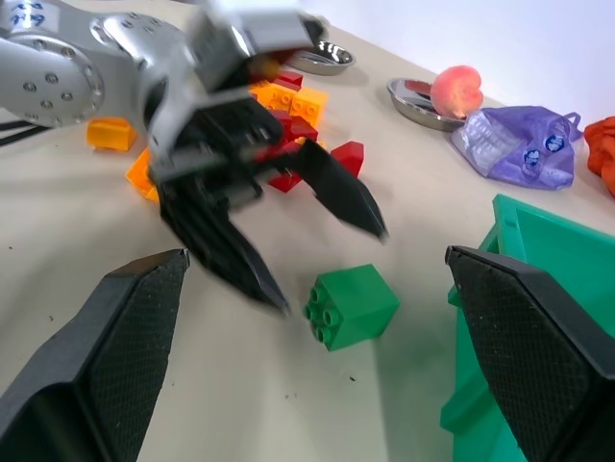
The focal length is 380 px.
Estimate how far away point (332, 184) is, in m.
0.222
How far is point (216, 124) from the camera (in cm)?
18.1
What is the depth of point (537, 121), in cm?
43.2
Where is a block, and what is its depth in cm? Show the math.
Location: (351, 306)
Endpoints: (307, 319), (391, 291)
Size in the image = sqrt((391 - 307)^2 + (319 - 291)^2) = 89 px
Physical size: about 5.2 cm
Depth = focal length * physical size / size in the image = 380 * 5.2 / 89 = 22.2 cm
